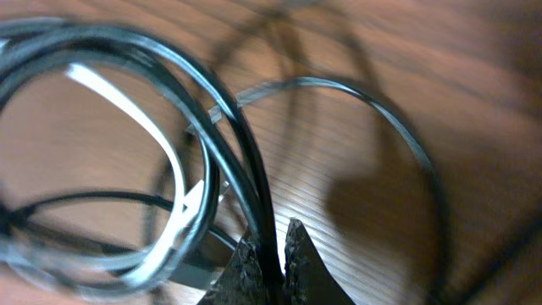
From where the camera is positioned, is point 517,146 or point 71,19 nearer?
point 517,146

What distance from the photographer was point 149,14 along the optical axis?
191mm

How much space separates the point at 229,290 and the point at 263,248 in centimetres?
2.7

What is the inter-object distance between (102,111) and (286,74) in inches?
5.52

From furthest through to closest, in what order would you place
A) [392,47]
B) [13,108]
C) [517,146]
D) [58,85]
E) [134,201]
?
[13,108] → [58,85] → [134,201] → [392,47] → [517,146]

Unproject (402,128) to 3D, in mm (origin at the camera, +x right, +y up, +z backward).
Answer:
(58, 10, -119)

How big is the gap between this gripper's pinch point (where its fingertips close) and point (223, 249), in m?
0.060

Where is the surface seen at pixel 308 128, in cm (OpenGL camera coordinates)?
(2.0, 1.1, -13.5)

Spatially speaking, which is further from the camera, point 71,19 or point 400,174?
point 71,19

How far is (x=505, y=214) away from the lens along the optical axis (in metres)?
0.101

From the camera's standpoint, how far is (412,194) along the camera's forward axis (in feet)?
0.374

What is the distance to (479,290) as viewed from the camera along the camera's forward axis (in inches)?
3.99

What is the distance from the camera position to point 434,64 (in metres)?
0.118

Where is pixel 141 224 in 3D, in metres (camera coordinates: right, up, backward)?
(-0.078, -0.045, -0.168)

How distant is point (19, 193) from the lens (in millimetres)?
223

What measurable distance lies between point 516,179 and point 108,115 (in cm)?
22.8

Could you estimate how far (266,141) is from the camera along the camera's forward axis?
14.3 cm

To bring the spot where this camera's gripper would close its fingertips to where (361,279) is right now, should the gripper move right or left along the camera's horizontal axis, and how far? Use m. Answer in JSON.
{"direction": "right", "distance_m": 0.040}

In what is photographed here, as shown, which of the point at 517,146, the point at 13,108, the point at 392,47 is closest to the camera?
the point at 517,146

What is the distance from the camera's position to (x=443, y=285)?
0.106m

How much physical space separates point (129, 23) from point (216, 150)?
168 millimetres

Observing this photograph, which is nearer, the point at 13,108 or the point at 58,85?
the point at 58,85

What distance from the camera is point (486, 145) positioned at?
10.7 cm

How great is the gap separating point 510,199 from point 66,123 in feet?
0.896

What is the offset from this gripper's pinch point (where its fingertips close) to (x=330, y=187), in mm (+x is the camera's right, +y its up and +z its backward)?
(29, 18, -33)

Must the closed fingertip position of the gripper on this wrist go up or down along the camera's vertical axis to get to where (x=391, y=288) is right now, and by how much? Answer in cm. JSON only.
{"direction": "down", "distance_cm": 2.2}
